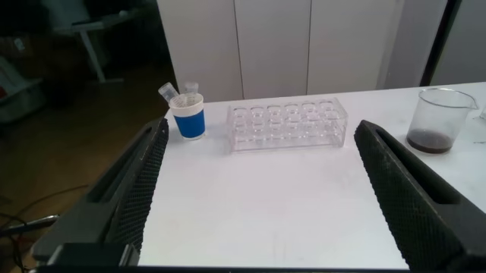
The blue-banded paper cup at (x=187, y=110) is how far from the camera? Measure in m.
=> 0.52 m or so.
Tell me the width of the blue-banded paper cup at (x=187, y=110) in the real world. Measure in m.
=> That'd be about 0.06 m.
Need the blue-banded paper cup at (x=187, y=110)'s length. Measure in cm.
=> That's around 10 cm.
